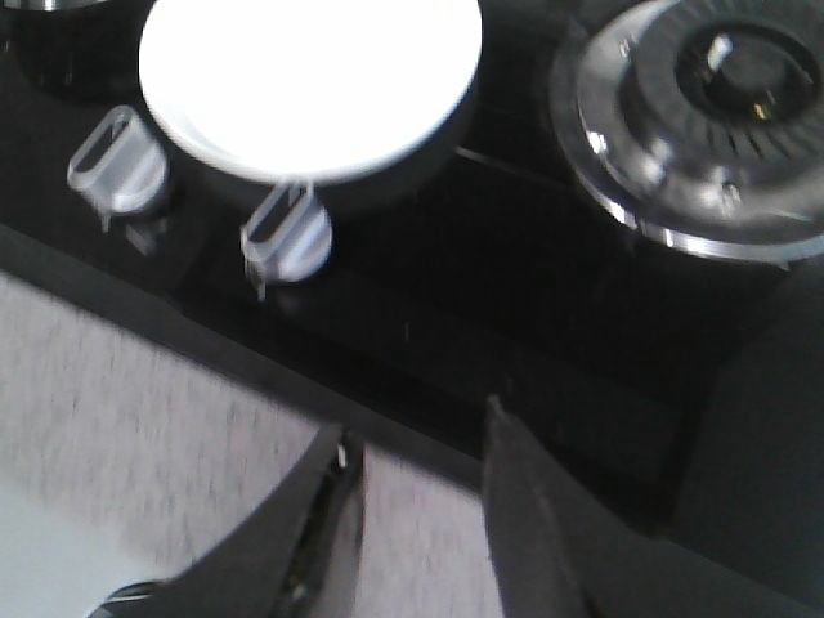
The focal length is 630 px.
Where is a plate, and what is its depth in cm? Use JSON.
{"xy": [276, 90], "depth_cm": 35.7}
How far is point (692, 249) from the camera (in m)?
0.300
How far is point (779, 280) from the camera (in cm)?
29.5
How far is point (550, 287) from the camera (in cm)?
30.1
